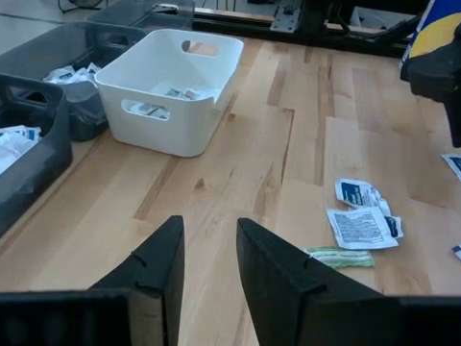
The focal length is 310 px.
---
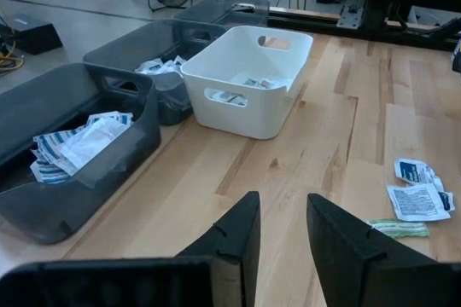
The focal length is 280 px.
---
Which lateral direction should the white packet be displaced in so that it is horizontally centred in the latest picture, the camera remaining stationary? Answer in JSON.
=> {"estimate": "left"}
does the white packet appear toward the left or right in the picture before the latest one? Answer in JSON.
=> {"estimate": "right"}
